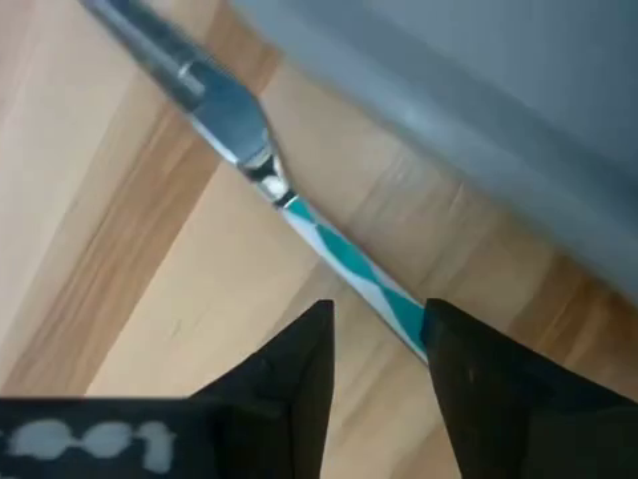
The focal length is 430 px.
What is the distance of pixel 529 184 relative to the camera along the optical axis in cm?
8.8

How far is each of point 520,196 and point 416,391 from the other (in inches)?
2.38

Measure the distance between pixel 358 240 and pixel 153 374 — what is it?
0.089 m

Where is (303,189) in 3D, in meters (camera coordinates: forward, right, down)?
(0.122, -0.004, -0.014)

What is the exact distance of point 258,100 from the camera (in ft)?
0.411

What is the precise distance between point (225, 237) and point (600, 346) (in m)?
0.107

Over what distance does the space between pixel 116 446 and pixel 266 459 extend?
14mm

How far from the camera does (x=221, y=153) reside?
0.428ft

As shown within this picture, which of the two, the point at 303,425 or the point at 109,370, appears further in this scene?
the point at 109,370

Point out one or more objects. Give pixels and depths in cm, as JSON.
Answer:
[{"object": "teal-and-white patterned handle", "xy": [348, 265], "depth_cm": 11.8}]

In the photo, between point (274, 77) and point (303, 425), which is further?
point (274, 77)

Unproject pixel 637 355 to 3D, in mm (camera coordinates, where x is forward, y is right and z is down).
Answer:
(97, 76, 28)

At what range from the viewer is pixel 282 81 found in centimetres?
12.3

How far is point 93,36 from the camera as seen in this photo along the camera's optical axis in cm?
14.7

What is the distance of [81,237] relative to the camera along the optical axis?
15.7 cm

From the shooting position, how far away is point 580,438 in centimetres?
4.8

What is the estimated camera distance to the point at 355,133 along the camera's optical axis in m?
0.117

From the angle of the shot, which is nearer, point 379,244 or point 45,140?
point 379,244
